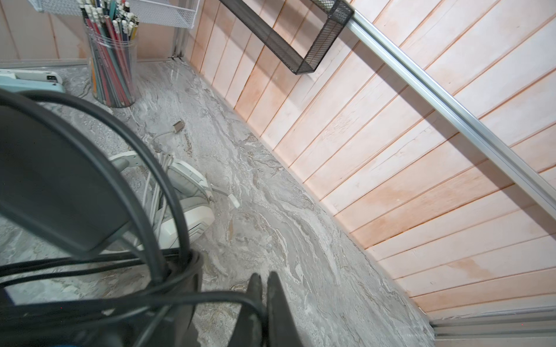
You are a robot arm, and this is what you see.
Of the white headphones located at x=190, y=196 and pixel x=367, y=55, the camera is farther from pixel x=367, y=55.
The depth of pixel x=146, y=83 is 20.2 inches.
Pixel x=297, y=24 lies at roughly 19.8 inches from the camera.
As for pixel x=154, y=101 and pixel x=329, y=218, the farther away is pixel x=329, y=218.
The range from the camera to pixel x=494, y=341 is 21.2 inches.
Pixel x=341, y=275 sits 20.7 inches from the camera.
